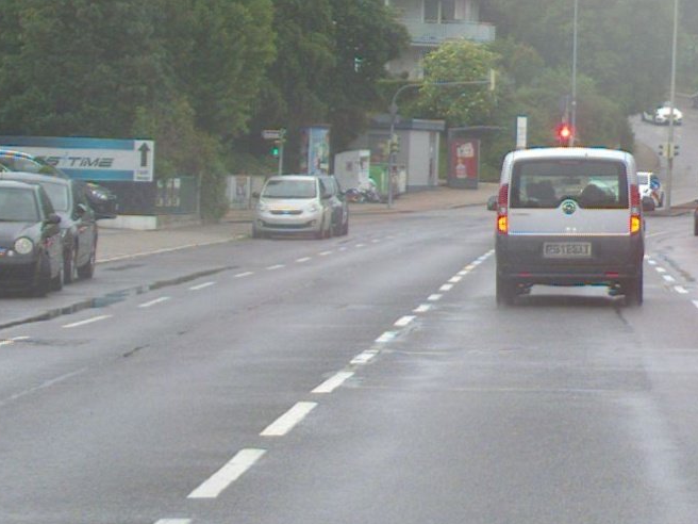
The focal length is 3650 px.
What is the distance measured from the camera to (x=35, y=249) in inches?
1748

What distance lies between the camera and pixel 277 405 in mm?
23319

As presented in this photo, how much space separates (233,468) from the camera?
1874cm

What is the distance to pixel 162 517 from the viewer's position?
15899 mm

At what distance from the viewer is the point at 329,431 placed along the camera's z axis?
21329mm

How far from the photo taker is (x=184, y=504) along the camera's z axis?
16531 millimetres

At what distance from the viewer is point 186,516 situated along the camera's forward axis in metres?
15.9

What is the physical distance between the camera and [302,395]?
24.7 meters

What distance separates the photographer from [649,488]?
57.3 ft
